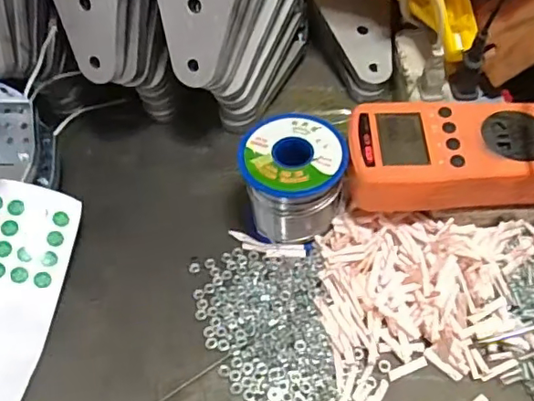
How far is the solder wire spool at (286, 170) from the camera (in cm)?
35.7
